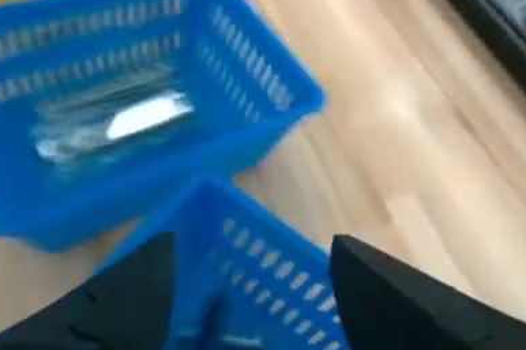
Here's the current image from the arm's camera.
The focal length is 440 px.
If the image centre were the origin and the x-axis pointed left, would the blue basket @ (15, 55)'s x value be positive or negative? Answer: positive
If the hand sits mid-frame, which side of it, left or right, has more room to spare because of the blue basket @ (15, 55)? Answer: right
